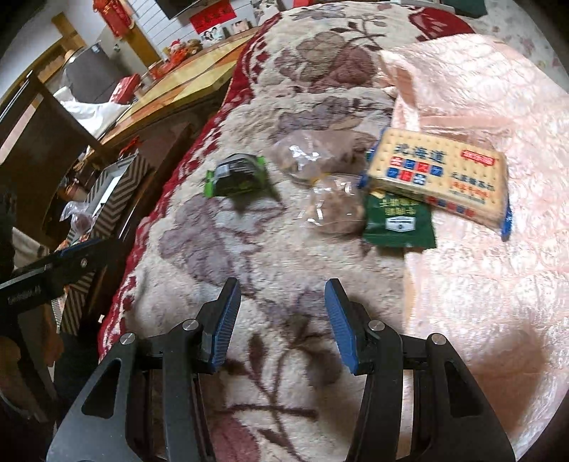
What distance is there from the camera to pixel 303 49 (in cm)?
27.6

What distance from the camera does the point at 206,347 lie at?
0.227 feet

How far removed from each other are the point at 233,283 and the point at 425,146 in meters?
0.160

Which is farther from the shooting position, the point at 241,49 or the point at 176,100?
the point at 241,49

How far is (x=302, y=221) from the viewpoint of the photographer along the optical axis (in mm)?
178

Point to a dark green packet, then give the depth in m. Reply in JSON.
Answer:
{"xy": [398, 222], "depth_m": 0.134}

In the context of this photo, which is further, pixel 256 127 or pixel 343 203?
pixel 256 127

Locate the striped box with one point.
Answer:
(107, 199)

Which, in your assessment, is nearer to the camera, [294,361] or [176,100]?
[294,361]

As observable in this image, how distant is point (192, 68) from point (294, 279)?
102.7 cm

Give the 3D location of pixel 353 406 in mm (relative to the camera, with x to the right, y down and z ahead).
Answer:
(47, 113, 104)

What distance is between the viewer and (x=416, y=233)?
0.417 feet

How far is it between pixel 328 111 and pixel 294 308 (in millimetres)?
233

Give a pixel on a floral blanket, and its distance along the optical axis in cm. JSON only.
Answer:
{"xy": [249, 248], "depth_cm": 17.2}

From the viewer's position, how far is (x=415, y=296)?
115mm

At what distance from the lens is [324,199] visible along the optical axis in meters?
0.159

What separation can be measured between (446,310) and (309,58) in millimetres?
386

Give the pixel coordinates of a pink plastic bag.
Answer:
[498,266]

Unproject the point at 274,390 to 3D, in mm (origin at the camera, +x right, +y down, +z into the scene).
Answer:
(-5, 109, 123)

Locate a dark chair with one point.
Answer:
(43, 135)

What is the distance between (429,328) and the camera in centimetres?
9.7

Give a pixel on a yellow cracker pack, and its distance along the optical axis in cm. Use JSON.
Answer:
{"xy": [439, 174], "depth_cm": 11.3}

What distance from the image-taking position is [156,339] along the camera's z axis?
0.230 feet
